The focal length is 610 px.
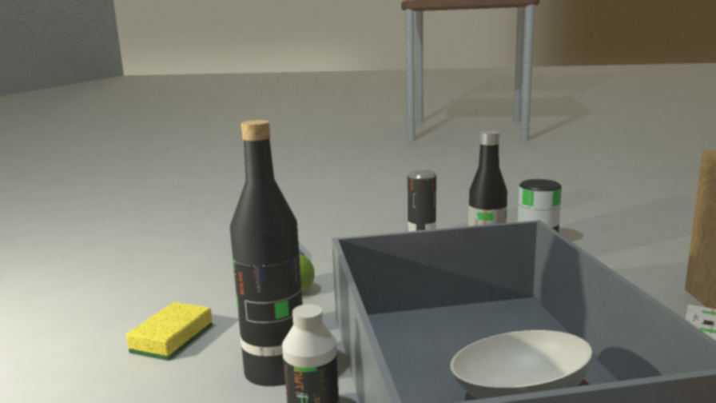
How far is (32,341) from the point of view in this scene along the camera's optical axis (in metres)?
0.830

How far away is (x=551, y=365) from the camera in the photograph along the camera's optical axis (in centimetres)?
66.8

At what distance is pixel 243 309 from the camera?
69.1 cm

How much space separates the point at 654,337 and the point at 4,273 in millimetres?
1021

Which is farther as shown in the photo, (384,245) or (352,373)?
(384,245)

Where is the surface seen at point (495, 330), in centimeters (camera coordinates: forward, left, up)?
(81.0, -18.2, -17.1)

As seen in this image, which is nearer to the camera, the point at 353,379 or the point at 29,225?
the point at 353,379

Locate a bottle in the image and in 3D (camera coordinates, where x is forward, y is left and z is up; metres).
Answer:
(264,261), at (0.664, 0.102, -0.065)

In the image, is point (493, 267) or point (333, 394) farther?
point (493, 267)

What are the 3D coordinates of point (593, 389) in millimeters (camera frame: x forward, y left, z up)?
(477, -184, -147)

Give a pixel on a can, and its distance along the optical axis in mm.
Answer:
(540, 201), 1076 mm

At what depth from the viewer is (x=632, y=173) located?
5.177 feet

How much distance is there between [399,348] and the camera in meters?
0.775

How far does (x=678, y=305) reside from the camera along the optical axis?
866mm

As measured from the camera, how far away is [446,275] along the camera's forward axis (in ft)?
2.850

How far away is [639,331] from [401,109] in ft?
7.439

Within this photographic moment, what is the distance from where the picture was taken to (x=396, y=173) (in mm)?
1664

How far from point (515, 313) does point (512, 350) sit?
0.164 metres

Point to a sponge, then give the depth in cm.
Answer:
(169, 331), 78.5 cm

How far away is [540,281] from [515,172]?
0.804 m
